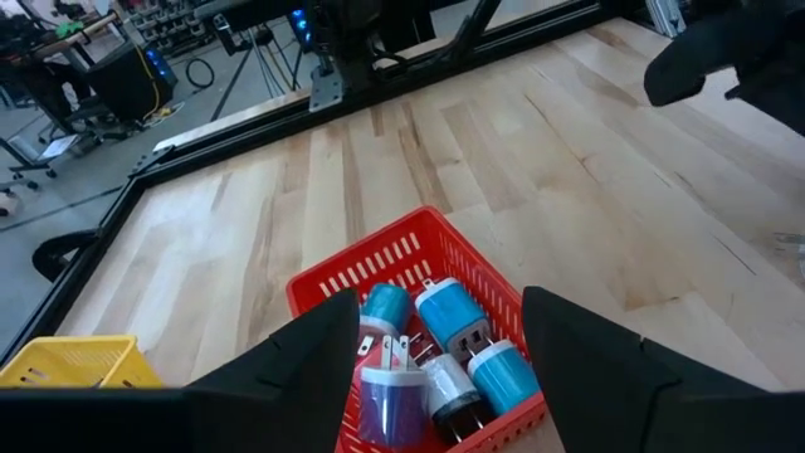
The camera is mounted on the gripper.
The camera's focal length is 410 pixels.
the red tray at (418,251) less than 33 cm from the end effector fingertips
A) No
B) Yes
B
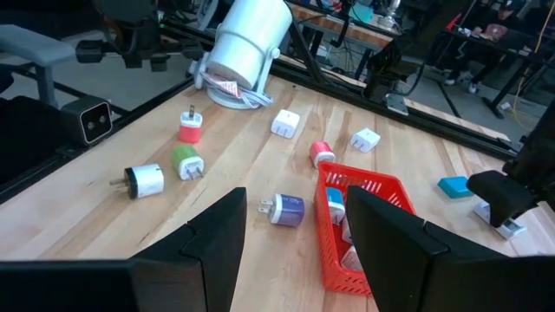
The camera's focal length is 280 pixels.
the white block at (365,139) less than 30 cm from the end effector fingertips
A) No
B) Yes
A
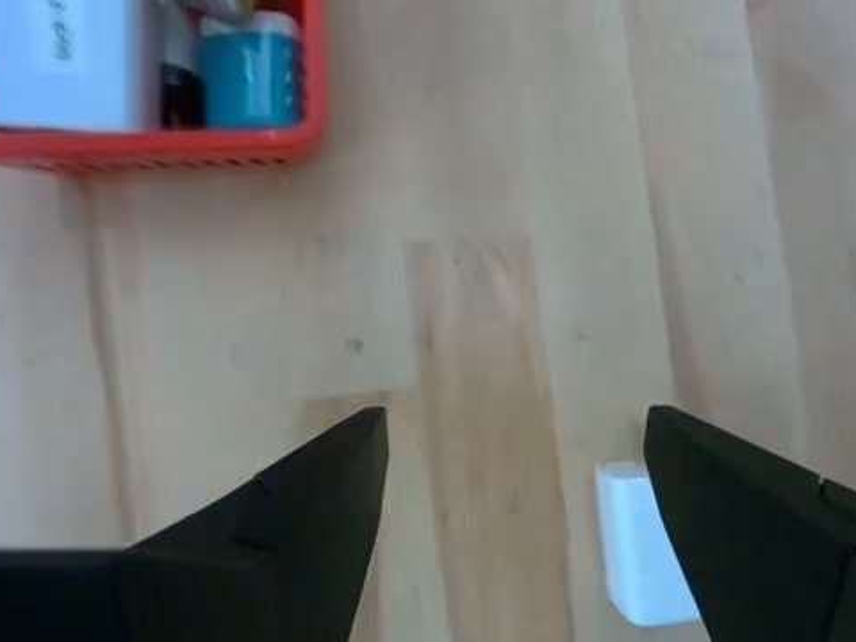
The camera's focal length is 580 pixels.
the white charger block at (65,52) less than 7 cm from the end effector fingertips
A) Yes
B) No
B
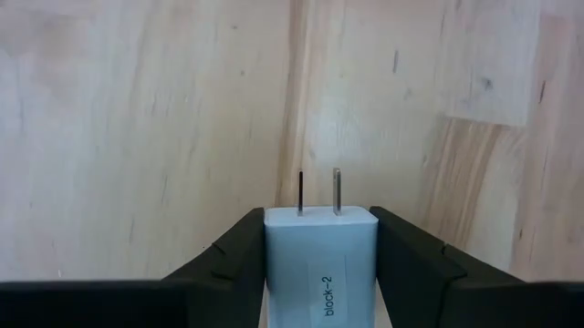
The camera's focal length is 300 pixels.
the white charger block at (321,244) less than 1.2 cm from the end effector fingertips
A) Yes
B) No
B
